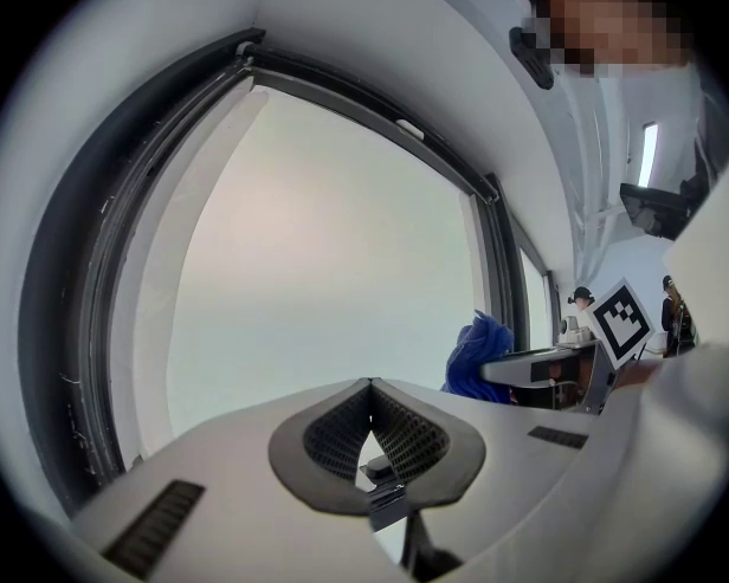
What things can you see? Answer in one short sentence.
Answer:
I can see my gripper, a large window with a dark frame, a bunched blue cloth, a black-and-white square marker, a lit ceiling light and people in the background.
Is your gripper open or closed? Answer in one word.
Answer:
Closed
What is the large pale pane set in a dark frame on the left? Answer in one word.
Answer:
Window
Please report the distance between the lens and the cloth at (x=477, y=356). Use cm.
Answer:
The camera is 15.9cm from the cloth at (x=477, y=356).
